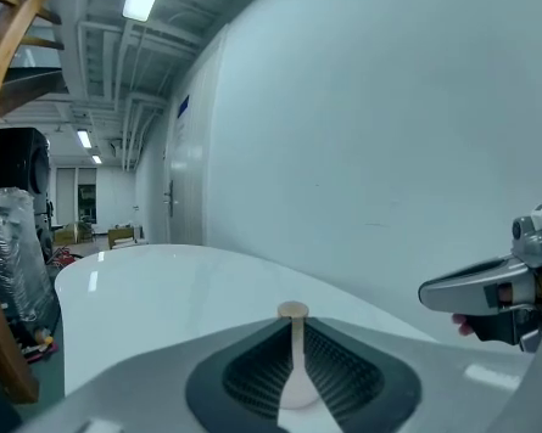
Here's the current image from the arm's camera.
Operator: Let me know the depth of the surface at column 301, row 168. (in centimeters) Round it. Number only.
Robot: 49
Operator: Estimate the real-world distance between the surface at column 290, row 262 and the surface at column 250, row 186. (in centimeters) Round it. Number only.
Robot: 31
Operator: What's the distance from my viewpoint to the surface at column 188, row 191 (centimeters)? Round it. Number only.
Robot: 119
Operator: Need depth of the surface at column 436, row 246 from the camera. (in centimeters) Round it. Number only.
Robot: 26
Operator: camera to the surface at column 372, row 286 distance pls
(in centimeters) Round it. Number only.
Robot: 35
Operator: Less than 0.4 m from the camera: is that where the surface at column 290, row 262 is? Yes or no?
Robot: no
